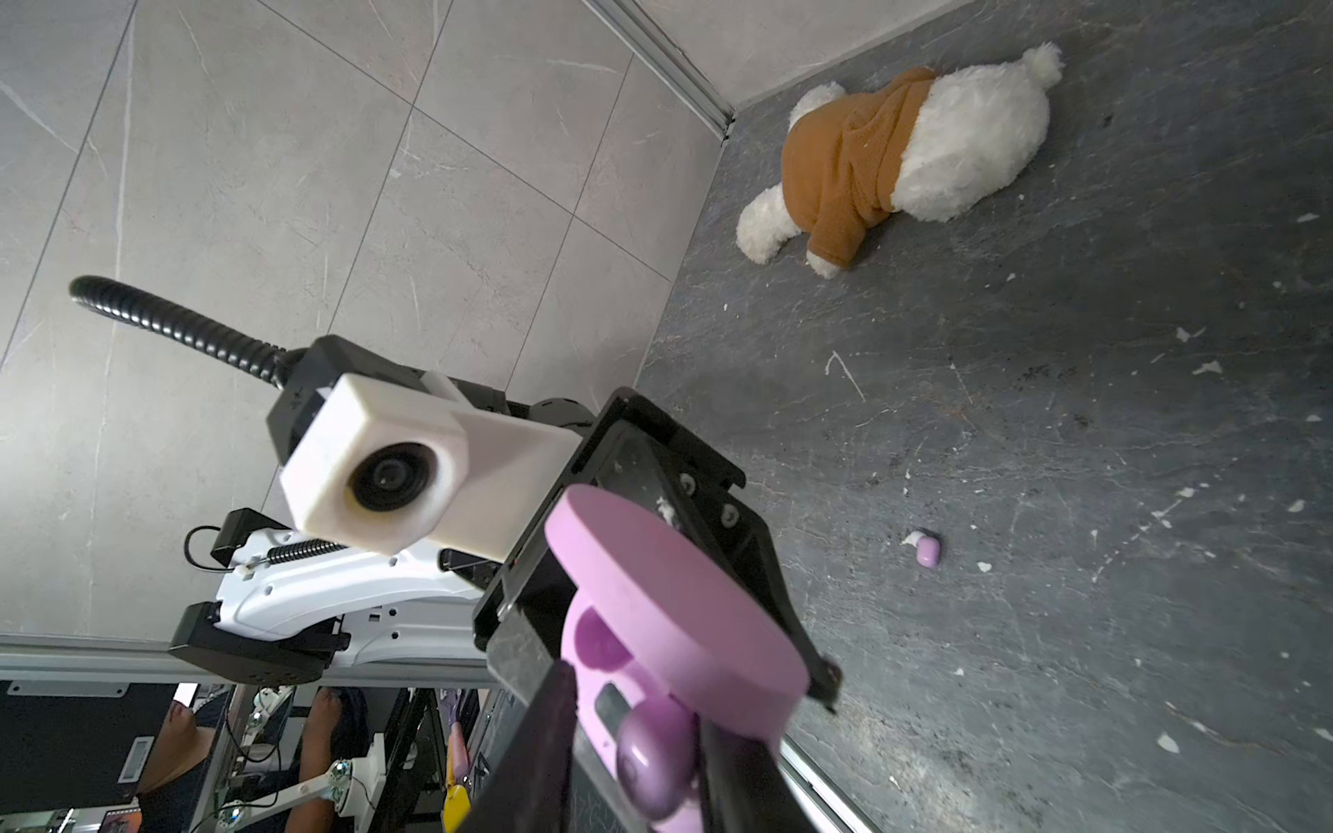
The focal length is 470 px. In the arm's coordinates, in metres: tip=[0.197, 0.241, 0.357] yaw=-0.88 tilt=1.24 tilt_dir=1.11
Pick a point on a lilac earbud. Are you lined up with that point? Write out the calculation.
Lilac earbud: pixel (653, 757)
Where the gripper would land if it went straight down: (1067, 717)
Gap right in the image ≈ 0.013 m (measured in the arm's xy plane; from this camera angle, the point appears left of the landing spot)
Gap up in the image ≈ -0.011 m
Image right, in the arm's axes = (cos(yaw), sin(yaw)) = (cos(-0.88), sin(-0.88)) = (0.637, -0.771)
Image up, in the arm's axes = (-sin(yaw), cos(yaw)) = (0.771, 0.637)
Move = gap right × image right + gap up × image up = 0.013 × (0.637, -0.771) + (-0.011) × (0.771, 0.637) = (0.000, -0.017) m
Goal = tip + move = (0.197, 0.241) + (0.000, -0.017) = (0.197, 0.224) m
Length of the move = √(0.000² + (-0.017)²) = 0.017 m
Lined up (within 0.02 m)? 0.017 < 0.02, so yes
